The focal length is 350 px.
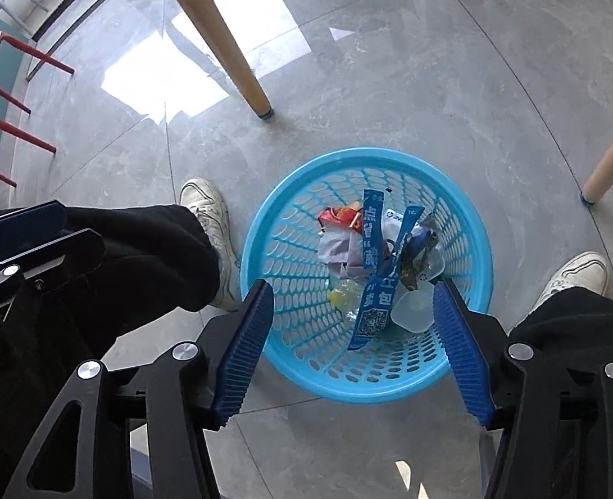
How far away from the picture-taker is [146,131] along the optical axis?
861 mm

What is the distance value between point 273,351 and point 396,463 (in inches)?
15.35

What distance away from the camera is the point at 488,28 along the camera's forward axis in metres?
0.563

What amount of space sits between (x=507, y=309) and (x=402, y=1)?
714 mm

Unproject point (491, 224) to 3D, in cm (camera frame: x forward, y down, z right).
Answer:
(54.4, -3.7, 32.3)

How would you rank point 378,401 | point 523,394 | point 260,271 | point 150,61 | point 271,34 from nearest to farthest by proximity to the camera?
1. point 523,394
2. point 378,401
3. point 260,271
4. point 271,34
5. point 150,61

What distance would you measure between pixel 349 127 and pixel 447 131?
194 mm

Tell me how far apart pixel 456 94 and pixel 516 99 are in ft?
0.411

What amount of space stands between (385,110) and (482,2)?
38.2cm

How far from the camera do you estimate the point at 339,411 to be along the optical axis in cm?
59.8

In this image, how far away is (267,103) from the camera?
0.671m

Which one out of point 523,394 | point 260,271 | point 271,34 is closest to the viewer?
point 523,394

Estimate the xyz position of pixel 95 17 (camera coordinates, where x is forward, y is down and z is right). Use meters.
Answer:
(1.190, -1.071, -1.112)

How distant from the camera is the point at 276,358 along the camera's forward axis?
0.375 meters

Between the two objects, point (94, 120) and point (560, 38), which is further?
point (94, 120)

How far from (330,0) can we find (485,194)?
61.4cm

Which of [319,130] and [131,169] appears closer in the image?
[319,130]

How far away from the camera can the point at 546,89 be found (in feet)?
1.687

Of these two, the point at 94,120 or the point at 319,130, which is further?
the point at 94,120

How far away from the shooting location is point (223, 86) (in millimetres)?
772

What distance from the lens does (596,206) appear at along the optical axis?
1.540 ft

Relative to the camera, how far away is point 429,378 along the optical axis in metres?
0.322

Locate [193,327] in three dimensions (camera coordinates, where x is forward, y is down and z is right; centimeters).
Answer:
(73.0, 17.7, -25.2)
